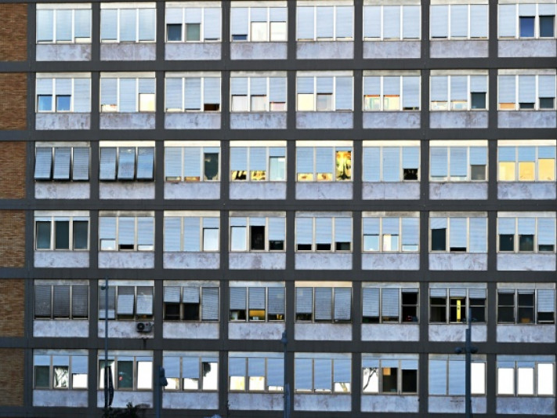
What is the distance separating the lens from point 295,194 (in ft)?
118

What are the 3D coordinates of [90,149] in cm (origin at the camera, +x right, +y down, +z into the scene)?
(-878, -278, 3658)

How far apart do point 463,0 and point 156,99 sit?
14819mm

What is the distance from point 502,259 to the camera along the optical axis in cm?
3548

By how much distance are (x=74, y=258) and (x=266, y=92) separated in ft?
38.9

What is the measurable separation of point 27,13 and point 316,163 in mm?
15350

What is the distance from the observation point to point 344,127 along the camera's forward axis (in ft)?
118

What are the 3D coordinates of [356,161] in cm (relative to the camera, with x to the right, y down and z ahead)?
(357, -214, 3576)

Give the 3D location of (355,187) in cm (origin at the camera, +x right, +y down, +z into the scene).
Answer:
(351, -100, 3582)

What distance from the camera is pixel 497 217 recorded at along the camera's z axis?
35.5m

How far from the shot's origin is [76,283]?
3652cm

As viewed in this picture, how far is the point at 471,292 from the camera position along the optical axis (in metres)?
35.5

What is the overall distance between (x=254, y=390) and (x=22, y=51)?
62.8ft

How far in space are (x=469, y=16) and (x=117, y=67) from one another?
16.4m

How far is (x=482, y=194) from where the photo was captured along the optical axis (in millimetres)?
35577

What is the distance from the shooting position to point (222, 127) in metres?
36.2

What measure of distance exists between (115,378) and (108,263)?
5365 mm

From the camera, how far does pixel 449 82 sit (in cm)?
3567
